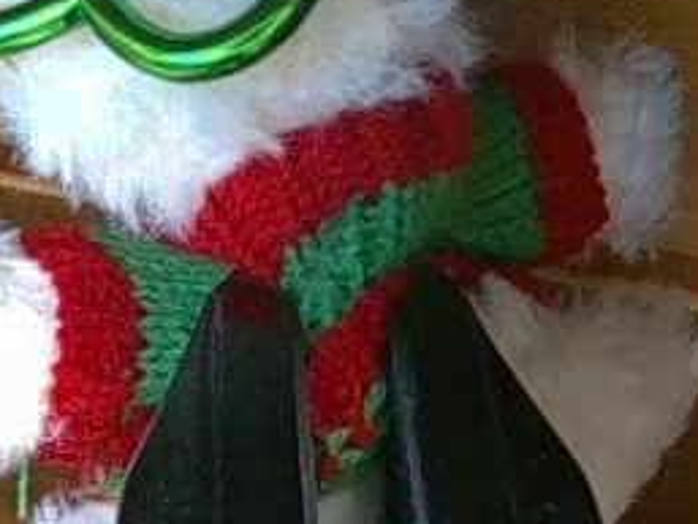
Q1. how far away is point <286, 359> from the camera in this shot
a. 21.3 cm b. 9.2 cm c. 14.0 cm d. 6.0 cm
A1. b

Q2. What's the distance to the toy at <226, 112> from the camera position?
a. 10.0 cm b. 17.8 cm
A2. a

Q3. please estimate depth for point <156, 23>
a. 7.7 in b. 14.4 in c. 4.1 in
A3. c

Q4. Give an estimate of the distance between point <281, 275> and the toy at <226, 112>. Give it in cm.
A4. 1.6 cm

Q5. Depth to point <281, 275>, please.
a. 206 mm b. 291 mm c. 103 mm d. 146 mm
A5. c

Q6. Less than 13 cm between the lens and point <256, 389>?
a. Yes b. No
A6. a

